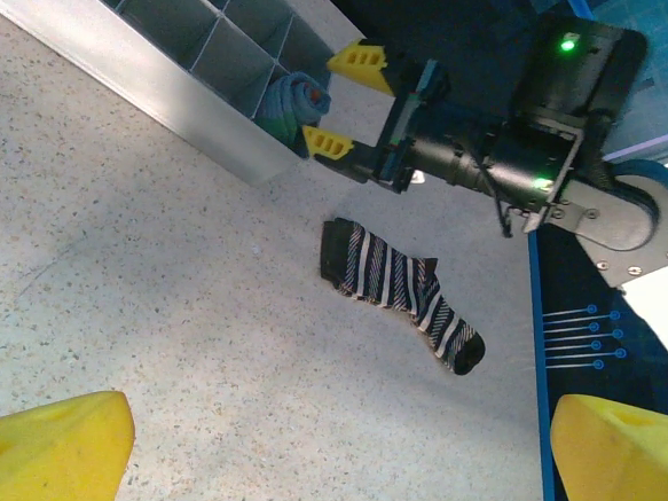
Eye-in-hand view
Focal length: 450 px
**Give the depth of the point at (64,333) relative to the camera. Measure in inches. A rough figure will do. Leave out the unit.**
12

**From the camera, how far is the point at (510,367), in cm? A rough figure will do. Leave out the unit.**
77

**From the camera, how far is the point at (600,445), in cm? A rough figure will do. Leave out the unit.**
8

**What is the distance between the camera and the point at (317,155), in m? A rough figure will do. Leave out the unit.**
0.36

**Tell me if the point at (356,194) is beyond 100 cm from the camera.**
no

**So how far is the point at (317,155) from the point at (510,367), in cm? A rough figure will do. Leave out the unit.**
59

